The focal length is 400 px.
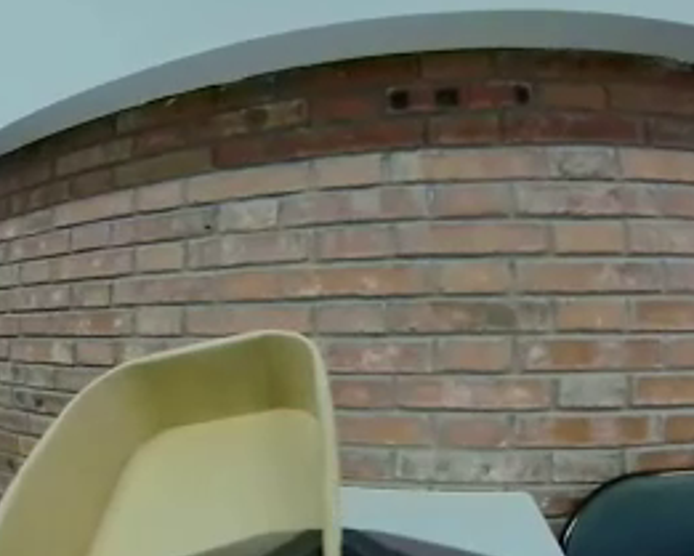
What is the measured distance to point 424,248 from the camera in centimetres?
59.6

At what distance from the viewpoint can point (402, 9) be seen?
0.48 m

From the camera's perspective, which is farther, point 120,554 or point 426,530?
point 426,530

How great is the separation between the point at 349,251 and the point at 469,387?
0.897 ft

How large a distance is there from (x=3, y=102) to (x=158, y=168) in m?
0.37

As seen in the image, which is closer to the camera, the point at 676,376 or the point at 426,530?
the point at 426,530

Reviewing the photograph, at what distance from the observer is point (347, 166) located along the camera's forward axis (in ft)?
2.06

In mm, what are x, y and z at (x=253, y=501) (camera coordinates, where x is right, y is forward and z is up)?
(-36, 136, -85)

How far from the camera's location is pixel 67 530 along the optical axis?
0.400 feet

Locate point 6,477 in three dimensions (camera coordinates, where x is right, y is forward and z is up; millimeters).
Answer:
(-880, 754, -486)

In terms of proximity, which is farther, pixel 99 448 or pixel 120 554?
pixel 99 448

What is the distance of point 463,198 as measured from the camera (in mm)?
590

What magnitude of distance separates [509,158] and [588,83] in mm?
189

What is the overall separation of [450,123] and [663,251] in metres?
0.38

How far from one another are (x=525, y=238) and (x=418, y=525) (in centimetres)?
43.3

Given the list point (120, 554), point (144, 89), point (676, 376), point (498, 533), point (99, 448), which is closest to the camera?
point (120, 554)

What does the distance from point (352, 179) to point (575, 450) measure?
54.1 cm

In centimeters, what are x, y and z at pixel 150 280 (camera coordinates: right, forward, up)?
(-35.8, 68.7, 0.1)

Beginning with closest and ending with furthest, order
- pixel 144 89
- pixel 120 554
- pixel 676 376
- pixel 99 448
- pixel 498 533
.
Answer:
pixel 120 554, pixel 99 448, pixel 498 533, pixel 676 376, pixel 144 89

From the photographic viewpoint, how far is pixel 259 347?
15.8cm

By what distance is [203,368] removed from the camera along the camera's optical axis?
16.2 centimetres

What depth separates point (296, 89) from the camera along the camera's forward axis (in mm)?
655

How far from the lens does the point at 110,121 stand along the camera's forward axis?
734mm
